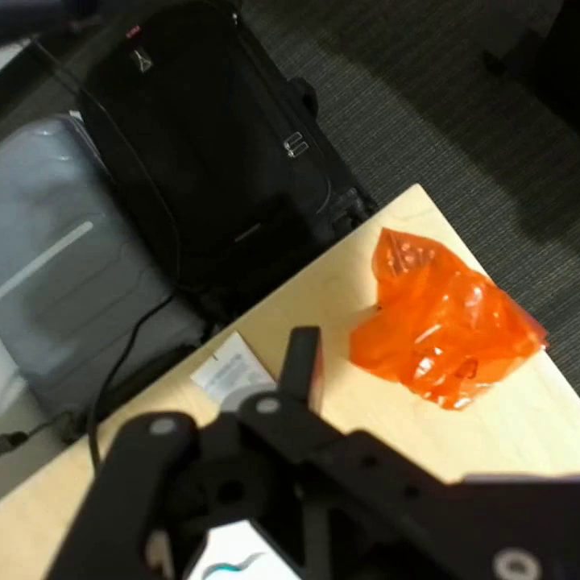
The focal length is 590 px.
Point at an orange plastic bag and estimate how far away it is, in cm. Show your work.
Pixel: (447, 322)
Edges: (376, 294), (520, 363)
Apparent size = √((520 − 376)² + (363 − 294)²) = 160 px
True size ≈ 11.8 cm
Depth = focal length × true size ÷ apparent size = 590 × 11.8 ÷ 160 = 43.5 cm
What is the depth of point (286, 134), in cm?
98.0
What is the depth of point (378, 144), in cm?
121.6
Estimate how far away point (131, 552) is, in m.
0.079
